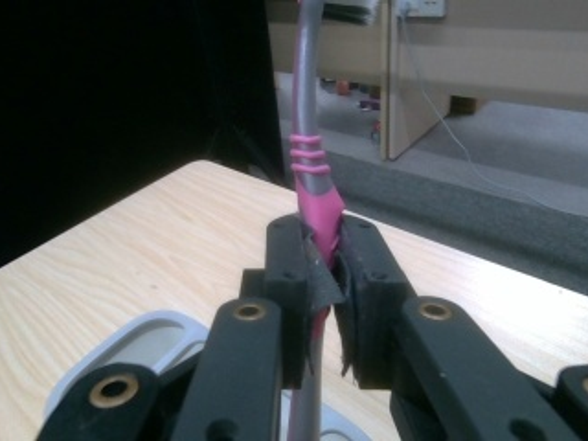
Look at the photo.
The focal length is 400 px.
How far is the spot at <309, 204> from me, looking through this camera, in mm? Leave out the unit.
95
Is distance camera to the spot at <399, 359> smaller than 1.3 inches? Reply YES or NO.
NO
